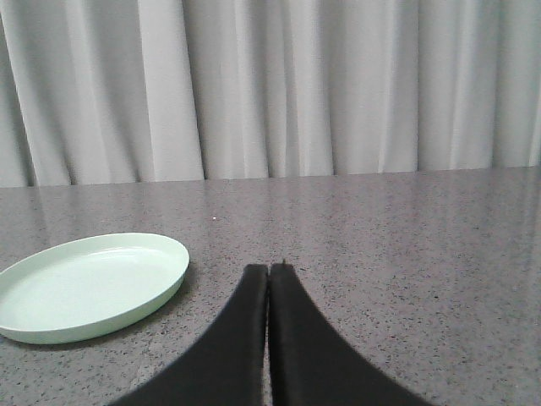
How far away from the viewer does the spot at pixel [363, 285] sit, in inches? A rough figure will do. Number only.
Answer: 15
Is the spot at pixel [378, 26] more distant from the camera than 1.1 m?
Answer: No
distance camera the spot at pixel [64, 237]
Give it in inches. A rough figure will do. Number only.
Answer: 20
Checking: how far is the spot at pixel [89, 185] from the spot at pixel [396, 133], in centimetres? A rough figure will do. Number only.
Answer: 56
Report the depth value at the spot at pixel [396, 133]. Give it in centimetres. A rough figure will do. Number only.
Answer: 78
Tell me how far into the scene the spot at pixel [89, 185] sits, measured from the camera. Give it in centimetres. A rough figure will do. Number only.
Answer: 73
